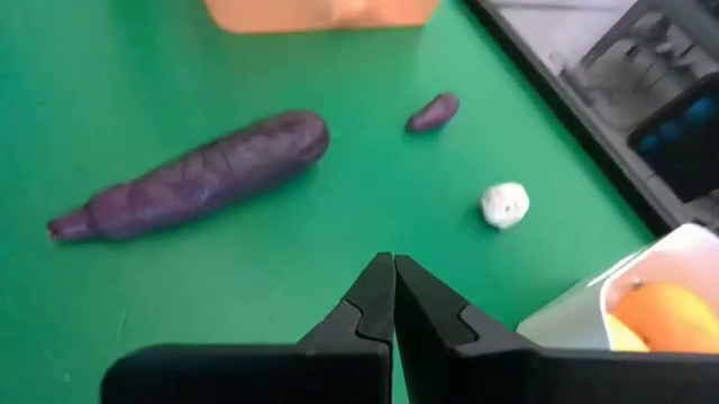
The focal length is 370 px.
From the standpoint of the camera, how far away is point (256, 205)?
237 mm

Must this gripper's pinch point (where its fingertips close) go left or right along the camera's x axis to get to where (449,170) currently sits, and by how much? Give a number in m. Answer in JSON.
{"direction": "right", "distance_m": 0.064}

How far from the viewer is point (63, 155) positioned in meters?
0.214

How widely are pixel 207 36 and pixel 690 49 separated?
9.084 ft

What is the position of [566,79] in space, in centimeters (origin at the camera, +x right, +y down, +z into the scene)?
(124.5, -75.4, 219.2)

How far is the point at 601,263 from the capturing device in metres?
0.309

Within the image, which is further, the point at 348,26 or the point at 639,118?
the point at 639,118

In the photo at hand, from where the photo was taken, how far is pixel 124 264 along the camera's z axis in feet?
0.640

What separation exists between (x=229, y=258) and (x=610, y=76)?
9.195 ft

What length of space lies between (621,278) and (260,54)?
0.329 meters

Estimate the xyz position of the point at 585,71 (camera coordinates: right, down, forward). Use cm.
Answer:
(143.1, -84.2, 230.2)

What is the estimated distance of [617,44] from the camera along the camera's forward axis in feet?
7.793

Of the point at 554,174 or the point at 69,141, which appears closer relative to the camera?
the point at 69,141

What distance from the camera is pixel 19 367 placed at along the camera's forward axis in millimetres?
162

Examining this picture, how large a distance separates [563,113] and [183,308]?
0.408 meters

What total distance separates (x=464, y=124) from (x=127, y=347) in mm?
308

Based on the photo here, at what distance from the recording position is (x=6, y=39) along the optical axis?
240 millimetres

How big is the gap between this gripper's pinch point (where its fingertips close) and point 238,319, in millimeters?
128

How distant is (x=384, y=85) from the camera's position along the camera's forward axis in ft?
1.105

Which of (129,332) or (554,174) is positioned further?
(554,174)

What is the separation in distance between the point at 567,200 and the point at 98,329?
36.6 cm

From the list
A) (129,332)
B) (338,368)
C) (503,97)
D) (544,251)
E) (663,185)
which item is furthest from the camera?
(663,185)

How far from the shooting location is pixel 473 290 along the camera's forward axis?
10.07 inches

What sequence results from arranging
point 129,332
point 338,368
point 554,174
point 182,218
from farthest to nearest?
point 554,174, point 182,218, point 129,332, point 338,368

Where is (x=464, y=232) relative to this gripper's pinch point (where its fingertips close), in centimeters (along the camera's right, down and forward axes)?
(6.8, 0.4, 17.0)

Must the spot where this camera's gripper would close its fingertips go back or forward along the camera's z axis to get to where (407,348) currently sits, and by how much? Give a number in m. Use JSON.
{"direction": "back", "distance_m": 0.027}

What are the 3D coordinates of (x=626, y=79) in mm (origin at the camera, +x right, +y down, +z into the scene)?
(1691, -793, 2302)
